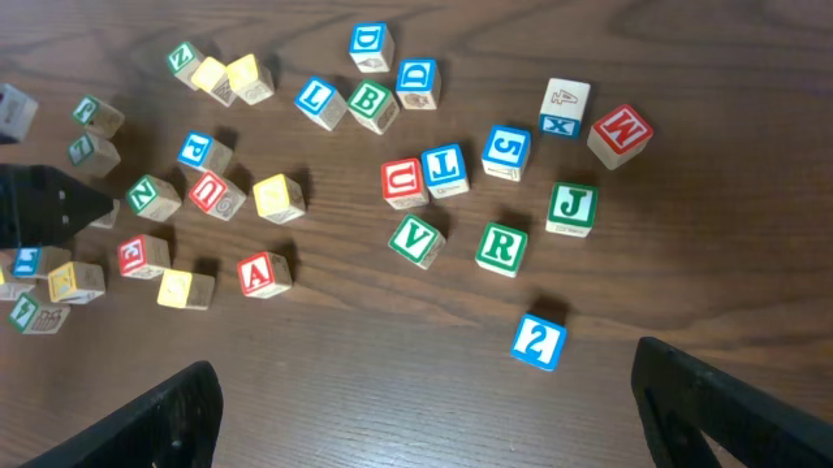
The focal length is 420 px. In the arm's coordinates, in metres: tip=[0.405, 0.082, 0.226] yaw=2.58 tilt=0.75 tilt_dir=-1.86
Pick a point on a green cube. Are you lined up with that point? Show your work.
Green cube: pixel (570, 215)
Going straight down, the gripper lands at: (488, 365)
Gap right in the picture ≈ 0.063 m
Gap up in the picture ≈ 0.101 m
Picture right, in the arm's axes = (cos(yaw), sin(yaw)) = (cos(2.58), sin(2.58)) = (-0.846, 0.533)
Picture up, in the arm's axes = (-sin(yaw), cos(yaw)) = (-0.533, -0.846)
Move = gap right · picture right + gap up · picture up = 0.063 · (-0.846, 0.533) + 0.101 · (-0.533, -0.846) = (-0.107, -0.052) m
New position = tip + move = (0.405, 0.082) + (-0.107, -0.052) = (0.298, 0.030) m
Length of the move = √((-0.107)² + (-0.052)²) = 0.119 m
Lined up (within 0.02 m)? 0.119 ≥ 0.02, so no
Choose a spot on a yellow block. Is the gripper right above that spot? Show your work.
Yellow block: pixel (175, 286)
Going straight down, the gripper lands at: (488, 365)
Gap right in the picture ≈ -0.262 m
Gap up in the picture ≈ 0.062 m
Picture right, in the arm's axes = (cos(yaw), sin(yaw)) = (cos(2.58), sin(2.58)) = (-0.846, 0.533)
Picture up, in the arm's axes = (-sin(yaw), cos(yaw)) = (-0.533, -0.846)
Move = gap right · picture right + gap up · picture up = -0.262 · (-0.846, 0.533) + 0.062 · (-0.533, -0.846) = (0.189, -0.192) m
New position = tip + move = (0.405, 0.082) + (0.189, -0.192) = (0.594, -0.110) m
Length of the move = √(0.189² + (-0.192)²) = 0.269 m
Lined up (within 0.02 m)? 0.269 ≥ 0.02, so no
